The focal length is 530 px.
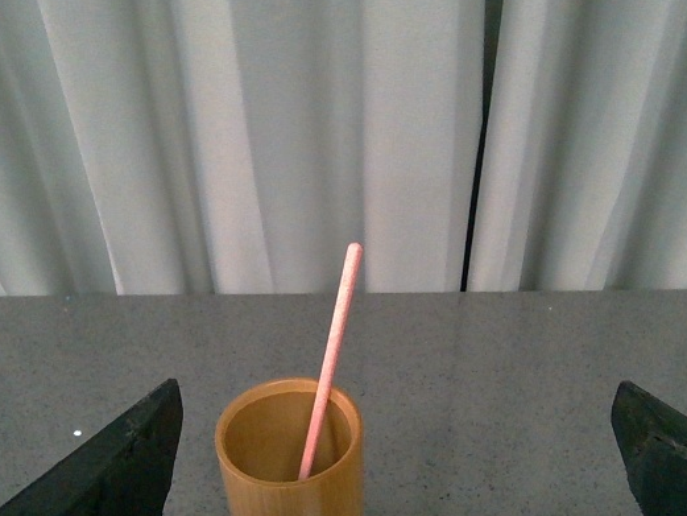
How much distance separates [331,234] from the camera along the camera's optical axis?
66.1 centimetres

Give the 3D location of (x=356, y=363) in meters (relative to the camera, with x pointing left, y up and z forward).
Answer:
(-0.014, -0.110, 0.545)

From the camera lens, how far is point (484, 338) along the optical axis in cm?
57.9

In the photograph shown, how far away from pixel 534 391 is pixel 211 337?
13.69 inches

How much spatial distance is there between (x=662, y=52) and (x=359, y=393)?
17.58 inches

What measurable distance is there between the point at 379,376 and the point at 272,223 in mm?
221

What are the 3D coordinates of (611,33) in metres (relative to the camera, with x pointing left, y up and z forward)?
(-0.271, 0.227, 0.536)

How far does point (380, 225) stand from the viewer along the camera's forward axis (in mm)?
627

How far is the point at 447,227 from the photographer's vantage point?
0.622 metres

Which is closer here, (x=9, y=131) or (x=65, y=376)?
(x=65, y=376)

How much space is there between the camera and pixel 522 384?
511 mm

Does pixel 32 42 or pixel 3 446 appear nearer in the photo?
pixel 3 446

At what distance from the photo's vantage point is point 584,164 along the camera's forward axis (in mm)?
602

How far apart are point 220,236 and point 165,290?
112 millimetres

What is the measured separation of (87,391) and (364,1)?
468mm

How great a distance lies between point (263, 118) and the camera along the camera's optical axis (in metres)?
0.553

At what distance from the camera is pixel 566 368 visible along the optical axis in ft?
1.741

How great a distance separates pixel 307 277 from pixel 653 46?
0.446m

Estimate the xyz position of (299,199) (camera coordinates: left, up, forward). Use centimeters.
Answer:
(5.0, 6.7, 61.4)

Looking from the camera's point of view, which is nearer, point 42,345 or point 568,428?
point 568,428

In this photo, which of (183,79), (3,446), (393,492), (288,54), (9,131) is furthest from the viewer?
(9,131)

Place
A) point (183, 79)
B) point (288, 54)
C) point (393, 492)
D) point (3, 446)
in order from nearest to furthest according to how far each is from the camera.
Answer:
point (393, 492) → point (3, 446) → point (288, 54) → point (183, 79)

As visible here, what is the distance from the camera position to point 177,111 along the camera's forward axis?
0.599 meters
